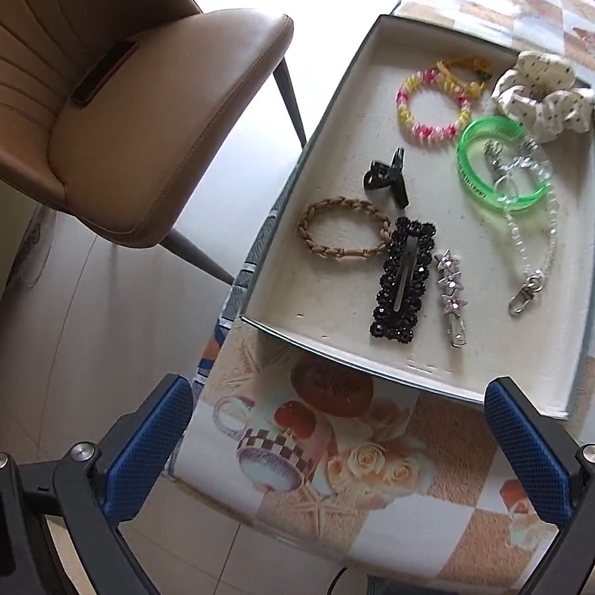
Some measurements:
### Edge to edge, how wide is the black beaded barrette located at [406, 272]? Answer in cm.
I'd say 2.8 centimeters.

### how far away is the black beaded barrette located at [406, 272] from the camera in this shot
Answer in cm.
Its depth is about 22.0 centimeters.

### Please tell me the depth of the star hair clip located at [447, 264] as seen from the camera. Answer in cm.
Estimated at 22.1 centimeters.

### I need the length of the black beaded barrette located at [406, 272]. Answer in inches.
Roughly 3.1 inches at its longest.

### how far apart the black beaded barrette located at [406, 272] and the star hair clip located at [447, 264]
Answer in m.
Looks like 0.028 meters.

